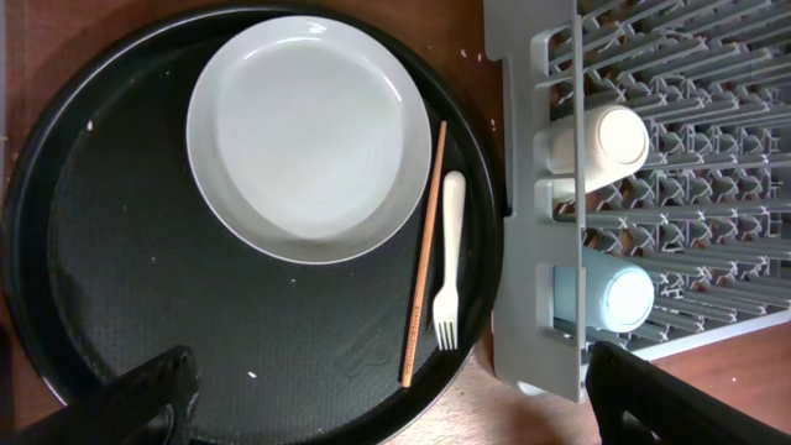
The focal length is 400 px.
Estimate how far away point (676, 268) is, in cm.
42.7
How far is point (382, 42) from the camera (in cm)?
32.2
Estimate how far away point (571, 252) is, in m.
0.310
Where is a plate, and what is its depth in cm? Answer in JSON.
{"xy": [309, 135], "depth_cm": 32.0}
